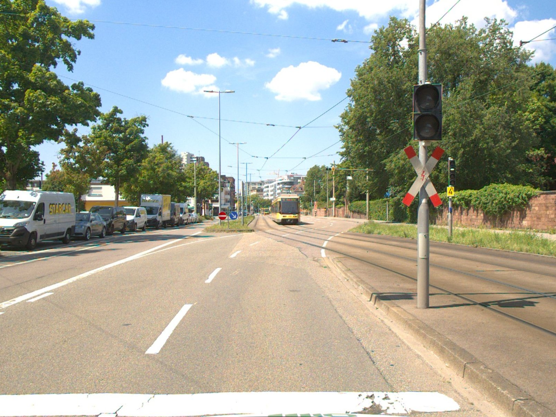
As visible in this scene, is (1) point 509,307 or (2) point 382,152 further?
(2) point 382,152

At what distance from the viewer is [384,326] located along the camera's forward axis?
7256mm

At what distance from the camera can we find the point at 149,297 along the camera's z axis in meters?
9.62

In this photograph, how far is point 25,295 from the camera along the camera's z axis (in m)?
10.2

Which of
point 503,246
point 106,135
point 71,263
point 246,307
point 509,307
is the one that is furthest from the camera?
point 106,135

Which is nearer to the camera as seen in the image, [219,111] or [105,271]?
[105,271]

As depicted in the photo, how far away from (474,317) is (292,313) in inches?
99.3

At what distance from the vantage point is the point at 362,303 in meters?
9.17

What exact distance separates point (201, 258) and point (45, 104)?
1299cm

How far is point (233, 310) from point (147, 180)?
52154 millimetres

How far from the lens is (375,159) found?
53.4 m

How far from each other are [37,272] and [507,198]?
26.6 meters

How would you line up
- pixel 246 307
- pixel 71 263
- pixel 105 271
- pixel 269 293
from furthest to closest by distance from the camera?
pixel 71 263
pixel 105 271
pixel 269 293
pixel 246 307

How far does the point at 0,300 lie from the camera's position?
31.8 feet

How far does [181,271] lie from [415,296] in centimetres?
677

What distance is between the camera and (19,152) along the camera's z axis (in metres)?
27.7

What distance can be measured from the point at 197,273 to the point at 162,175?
45765mm

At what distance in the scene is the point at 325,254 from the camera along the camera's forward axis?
1829cm

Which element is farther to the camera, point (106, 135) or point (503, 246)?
point (106, 135)

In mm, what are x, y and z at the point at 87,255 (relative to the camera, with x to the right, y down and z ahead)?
(-6672, 1579, 19758)

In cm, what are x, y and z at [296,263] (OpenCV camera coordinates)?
(51, 146, 1567)

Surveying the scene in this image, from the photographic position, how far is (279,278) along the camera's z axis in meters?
12.4

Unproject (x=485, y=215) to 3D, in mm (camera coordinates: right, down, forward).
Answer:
(13523, 422, 36519)
